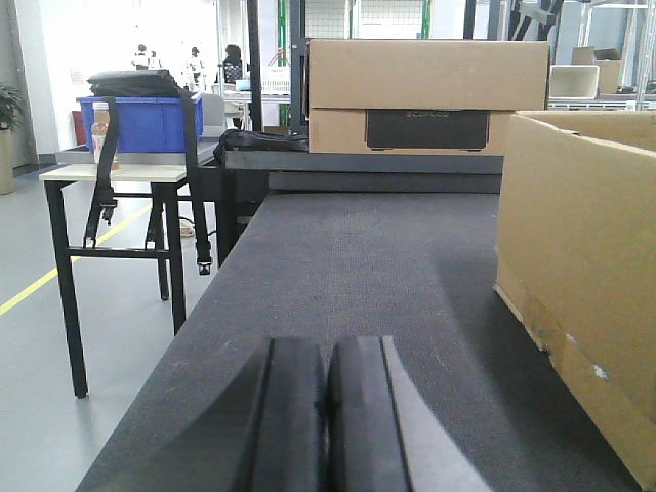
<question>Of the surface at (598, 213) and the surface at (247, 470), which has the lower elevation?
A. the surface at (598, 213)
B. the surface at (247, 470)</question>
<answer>A</answer>
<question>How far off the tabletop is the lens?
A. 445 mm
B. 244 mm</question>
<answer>B</answer>
